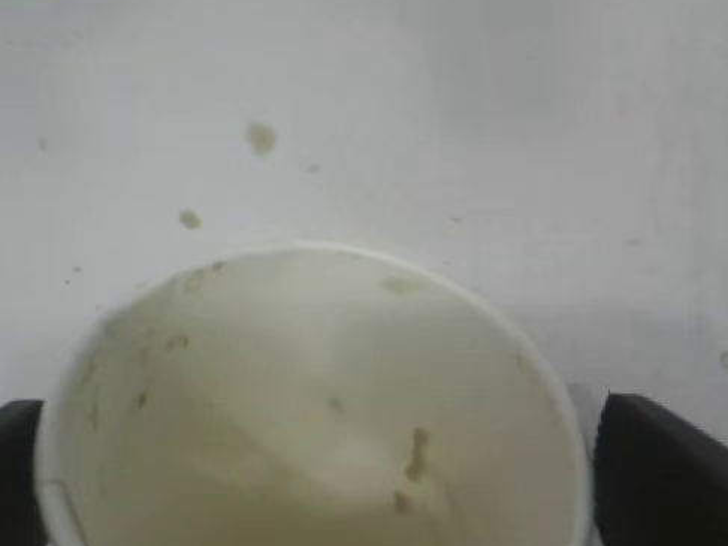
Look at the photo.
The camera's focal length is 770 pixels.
the spot at x=585, y=171 camera distance: 0.14 m
distance between the spot at x=514, y=308 and the spot at x=56, y=338: 0.11 m
shallower of the spot at x=109, y=130 and the spot at x=465, y=109: The spot at x=465, y=109
the spot at x=254, y=91 camera depth: 0.15 m
the spot at x=514, y=308 distance to camera: 0.15 m
viewer distance to the spot at x=156, y=23: 0.15 m
the spot at x=56, y=338 z distance from camera: 0.19 m
